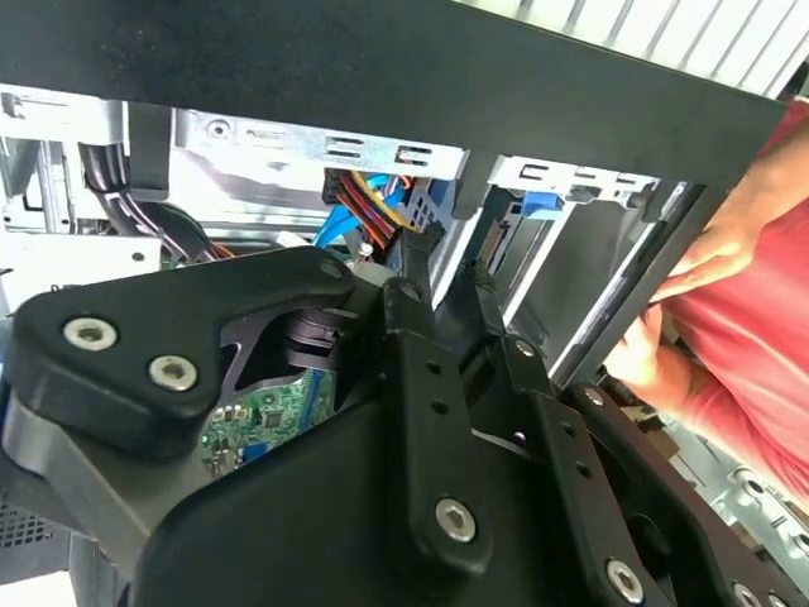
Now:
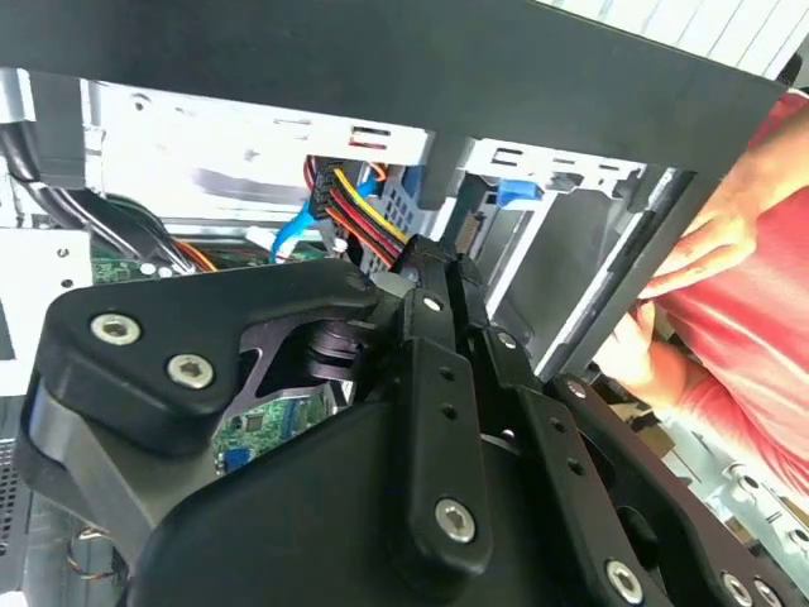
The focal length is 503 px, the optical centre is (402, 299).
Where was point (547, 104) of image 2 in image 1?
[572, 125]
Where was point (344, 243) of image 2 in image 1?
[370, 247]
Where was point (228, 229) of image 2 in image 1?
[254, 233]
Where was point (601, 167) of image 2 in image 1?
[618, 181]
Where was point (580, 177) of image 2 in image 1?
[598, 190]
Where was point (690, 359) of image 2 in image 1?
[694, 363]
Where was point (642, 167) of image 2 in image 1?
[656, 181]
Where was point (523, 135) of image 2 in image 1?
[550, 153]
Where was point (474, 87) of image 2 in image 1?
[508, 111]
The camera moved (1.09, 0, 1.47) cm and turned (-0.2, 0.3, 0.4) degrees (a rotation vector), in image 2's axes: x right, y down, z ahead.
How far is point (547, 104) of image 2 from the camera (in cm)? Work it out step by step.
In image 1: (572, 125)
Lens distortion: small
With the camera's turn undone = (572, 125) rotated by (0.2, -0.3, -0.4) degrees = (568, 122)
Parallax in x = 568 - 547 = 21 px
Pixels from centre = 568 - 402 = 166 px
Depth = (focal length * move right - pixels from centre * move ahead) / parallax = (503 * 1.09 - 166 * 1.47) / 21 = (548.27 - 244.02) / 21 = 304.25 / 21 = 14.5 cm
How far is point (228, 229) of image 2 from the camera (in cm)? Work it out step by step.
In image 1: (254, 233)
Lens distortion: small
With the camera's turn undone = (254, 233) rotated by (0.2, -0.3, -0.4) degrees = (251, 232)
Parallax in x = 251 - 228 = 23 px
Pixels from centre = 251 - 402 = -151 px
Depth = (focal length * move right - pixels from centre * move ahead) / parallax = (503 * 1.09 - (-151) * 1.47) / 23 = (548.27 - (-221.97)) / 23 = 770.24 / 23 = 33.5 cm
